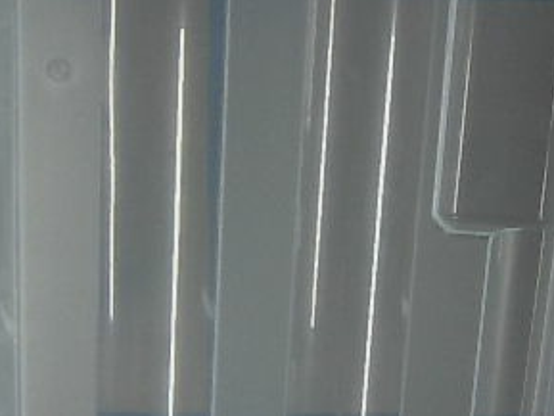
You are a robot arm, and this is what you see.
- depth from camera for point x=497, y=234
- It's 470 millimetres away.
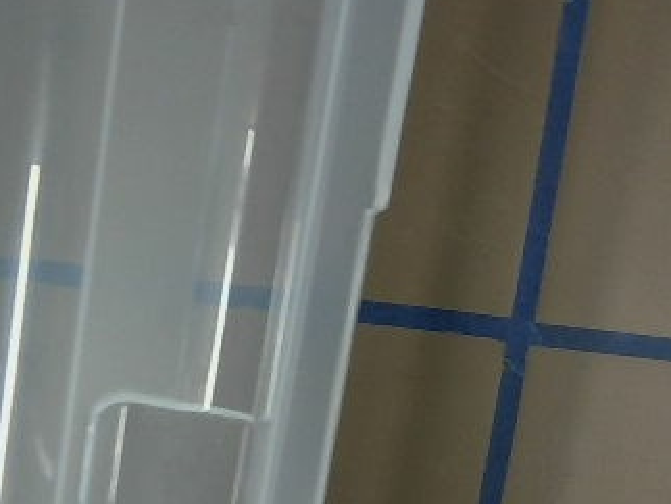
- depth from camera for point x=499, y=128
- It's 400 millimetres away.
